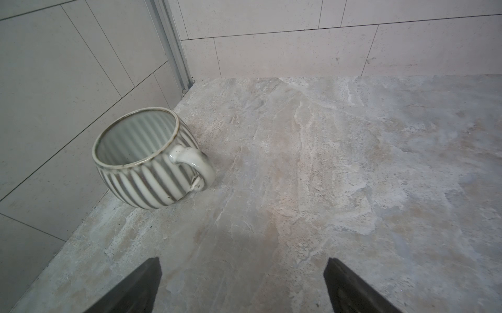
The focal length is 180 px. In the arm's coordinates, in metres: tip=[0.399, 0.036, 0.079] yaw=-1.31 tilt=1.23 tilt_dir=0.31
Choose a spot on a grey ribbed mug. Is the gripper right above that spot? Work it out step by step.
Grey ribbed mug: at (154, 165)
Where the gripper would land: (252, 295)
Offset right in the picture ~ -0.078 m
Offset up in the picture ~ 0.082 m
Picture right, in the arm's axes = (cos(yaw), sin(yaw)) = (cos(-1.31), sin(-1.31)) = (0.258, -0.966)
Picture up, in the arm's axes = (-sin(yaw), cos(yaw)) = (0.966, 0.258)
Move = offset right * picture right + offset up * picture up = -0.078 * (0.258, -0.966) + 0.082 * (0.966, 0.258) = (0.059, 0.097) m
Goal = tip + move = (0.399, 0.036) + (0.059, 0.097) = (0.458, 0.133) m
Distance to move = sqrt(0.059**2 + 0.097**2) = 0.114 m
Lined up (within 0.02 m)? 0.114 >= 0.02, so no
